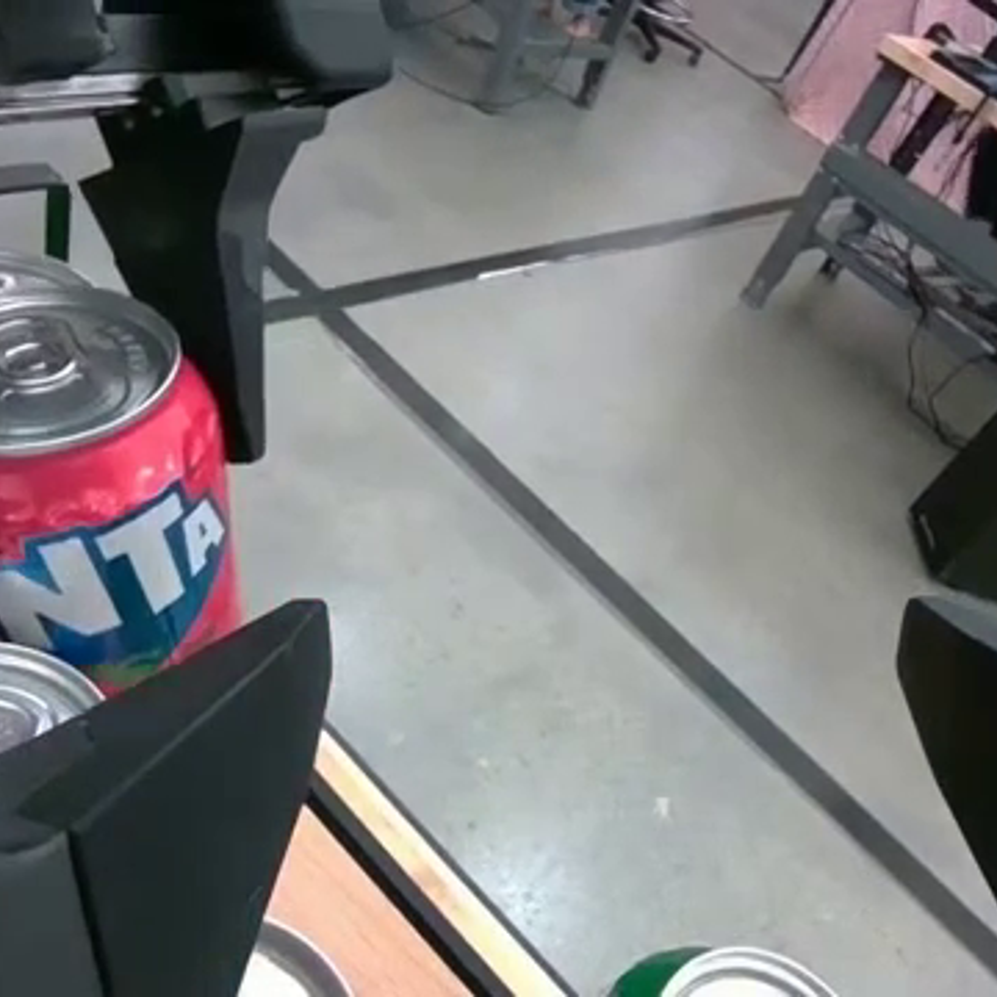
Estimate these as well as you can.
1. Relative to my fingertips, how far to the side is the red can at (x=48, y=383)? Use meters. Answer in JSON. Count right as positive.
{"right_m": -0.105}
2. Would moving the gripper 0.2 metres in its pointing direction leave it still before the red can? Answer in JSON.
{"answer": false}
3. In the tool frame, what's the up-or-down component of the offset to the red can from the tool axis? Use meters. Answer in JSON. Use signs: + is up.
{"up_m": 0.016}
